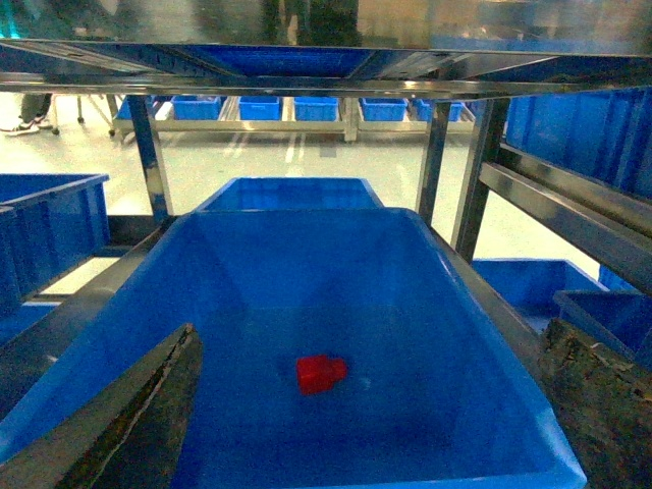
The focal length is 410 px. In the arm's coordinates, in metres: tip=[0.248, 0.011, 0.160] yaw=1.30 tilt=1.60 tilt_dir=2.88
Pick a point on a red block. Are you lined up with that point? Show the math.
Red block: pixel (323, 374)
Where the gripper would land if lowered vertically: below the image
Offset right in the image: about -0.017 m
Offset up in the image: about 0.282 m
Image right, in the arm's axes = (cos(yaw), sin(yaw)) = (cos(1.30), sin(1.30)) = (0.267, 0.964)
Image up, in the arm's axes = (-sin(yaw), cos(yaw)) = (-0.964, 0.267)
Move = offset right * image right + offset up * image up = -0.017 * (0.267, 0.964) + 0.282 * (-0.964, 0.267) = (-0.276, 0.059) m
Target = tip + move = (0.248, 0.011) + (-0.276, 0.059) = (-0.028, 0.070) m
Length of the move = sqrt((-0.276)^2 + 0.059^2) = 0.282 m
Lined up (within 0.02 m)? 0.282 >= 0.02, so no
